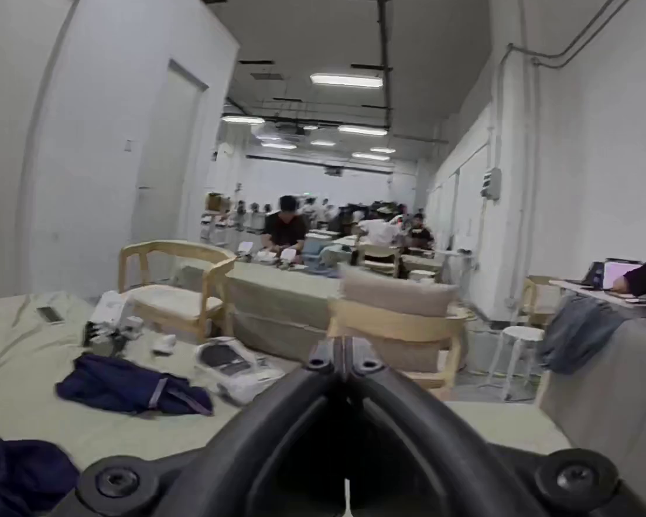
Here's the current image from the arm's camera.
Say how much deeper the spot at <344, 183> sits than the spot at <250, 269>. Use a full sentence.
Compared with the spot at <250, 269>, the spot at <344, 183> is farther from the lens by 4.9m.
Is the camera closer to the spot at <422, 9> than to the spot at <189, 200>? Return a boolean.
false
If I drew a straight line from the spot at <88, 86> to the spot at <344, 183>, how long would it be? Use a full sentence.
The direct distance between the spot at <88, 86> and the spot at <344, 183> works out to 6.1m.
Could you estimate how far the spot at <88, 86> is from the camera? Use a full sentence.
From the look of it, the spot at <88, 86> is 1.9m from the camera.
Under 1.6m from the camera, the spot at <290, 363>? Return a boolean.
false
